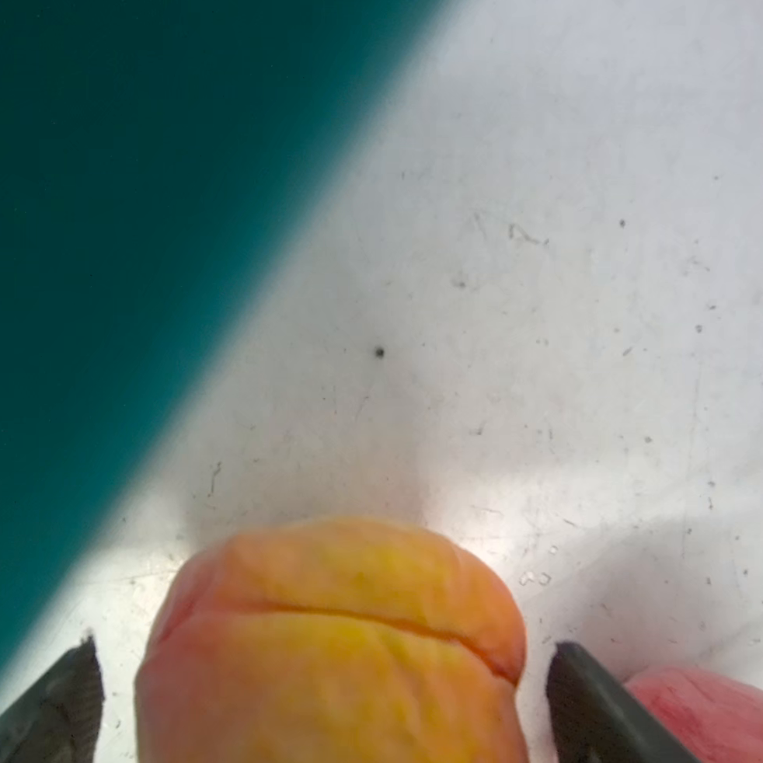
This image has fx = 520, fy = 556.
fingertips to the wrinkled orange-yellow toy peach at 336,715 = 2.4 cm.
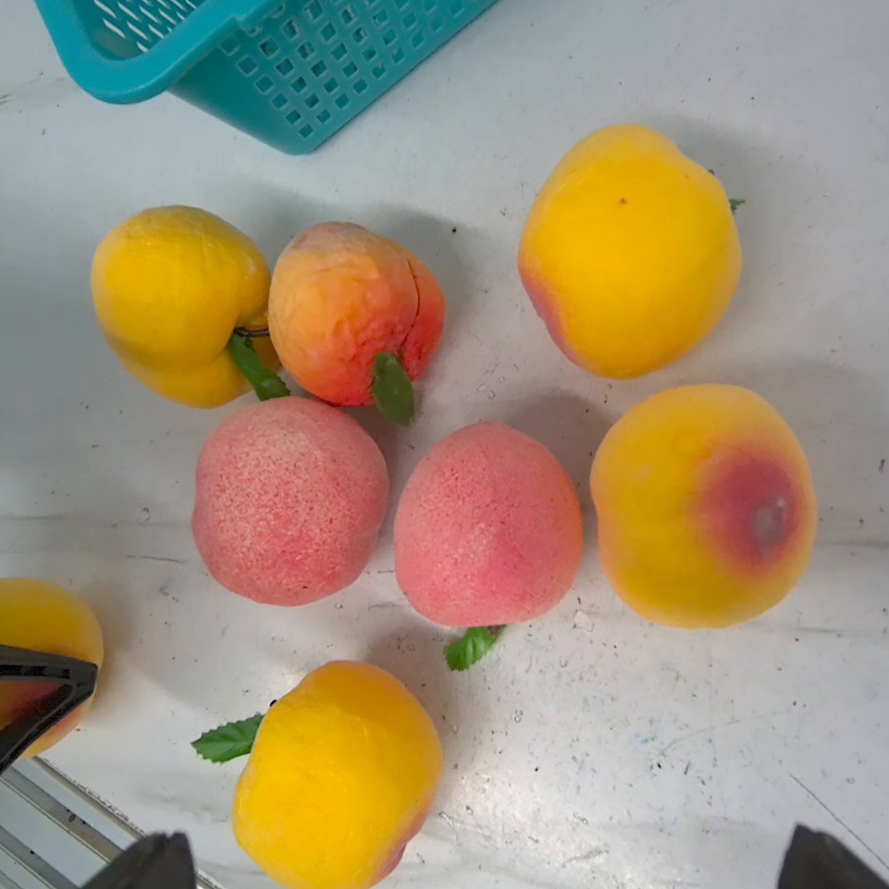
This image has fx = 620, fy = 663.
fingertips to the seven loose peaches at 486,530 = 12.1 cm.
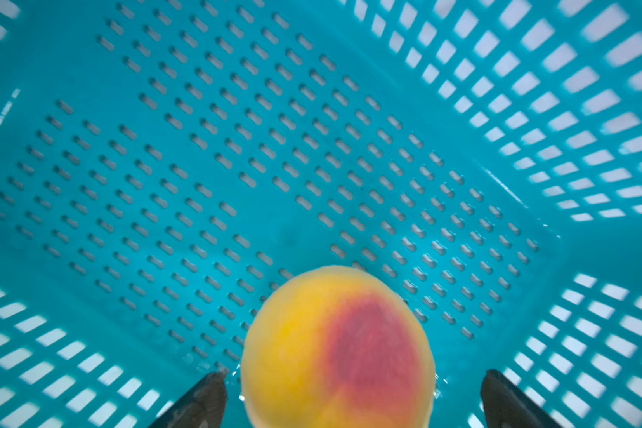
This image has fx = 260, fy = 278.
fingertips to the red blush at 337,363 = 1.8 cm.
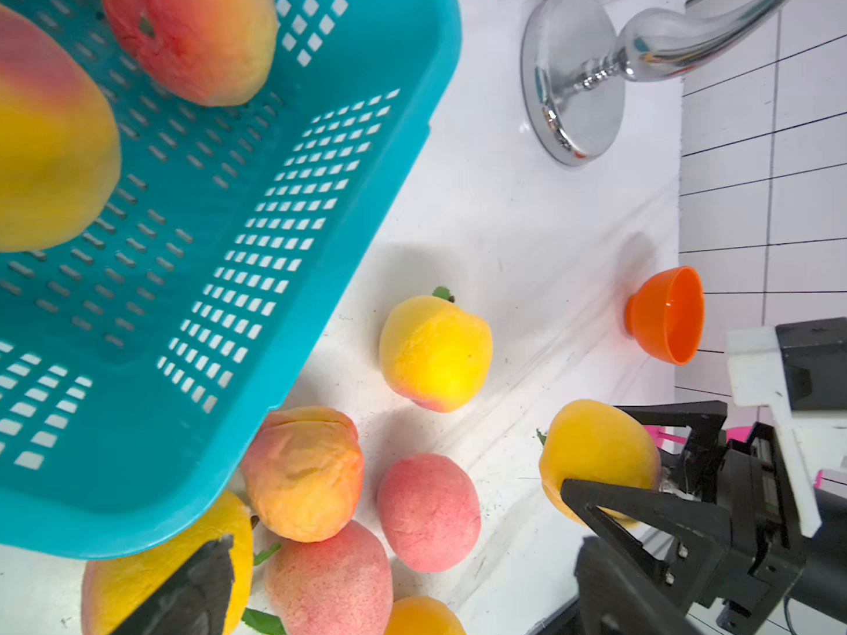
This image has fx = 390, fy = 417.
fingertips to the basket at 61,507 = 10.2 cm.
